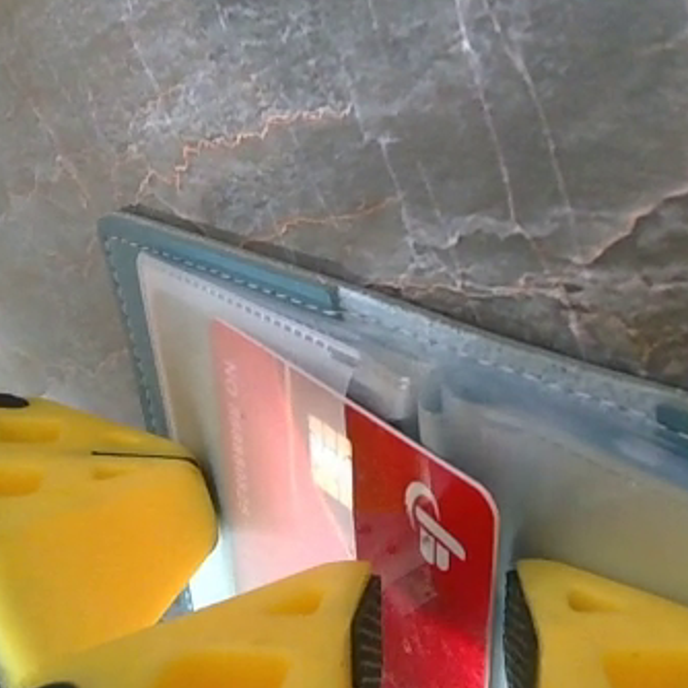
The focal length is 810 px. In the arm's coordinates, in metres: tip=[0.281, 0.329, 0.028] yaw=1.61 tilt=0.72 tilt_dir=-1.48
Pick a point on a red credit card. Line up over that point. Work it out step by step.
Red credit card: at (318, 478)
Going straight down, the gripper lands at: (457, 584)
Gap right in the picture ≈ -0.025 m
Gap up in the picture ≈ 0.002 m
Picture right, in the arm's axes = (cos(yaw), sin(yaw)) = (cos(1.61), sin(1.61)) = (-0.039, 0.999)
Picture up, in the arm's axes = (-sin(yaw), cos(yaw)) = (-0.999, -0.039)
Move = gap right × picture right + gap up × picture up = -0.025 × (-0.039, 0.999) + 0.002 × (-0.999, -0.039) = (-0.001, -0.025) m
Goal = tip + move = (0.281, 0.329) + (-0.001, -0.025) = (0.280, 0.304) m
Length of the move = √((-0.001)² + (-0.025)²) = 0.025 m
Lined up before moving (within 0.02 m)? 0.025 ≥ 0.02, so no
